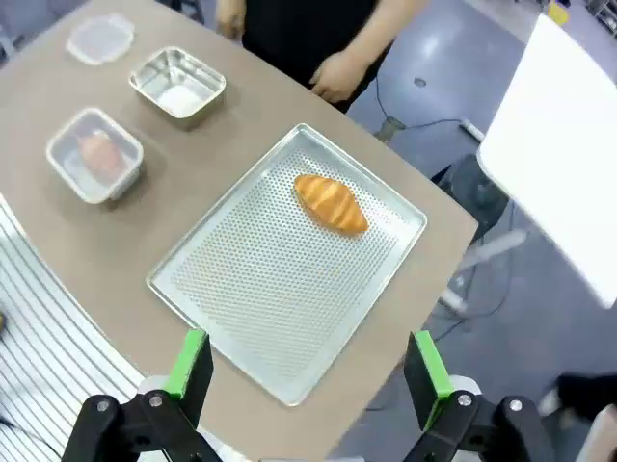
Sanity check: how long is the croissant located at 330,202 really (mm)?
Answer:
Looks like 137mm.
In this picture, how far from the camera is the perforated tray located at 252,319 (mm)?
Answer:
Approximately 528mm.
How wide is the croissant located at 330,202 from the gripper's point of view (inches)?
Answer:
Best guess: 3.3in.
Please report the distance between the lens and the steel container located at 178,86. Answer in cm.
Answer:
It's about 64.0cm away.
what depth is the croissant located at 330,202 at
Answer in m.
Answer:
The camera is 0.559m from the croissant located at 330,202.
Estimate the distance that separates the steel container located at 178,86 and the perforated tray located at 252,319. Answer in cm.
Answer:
Straight line: 48.8cm.
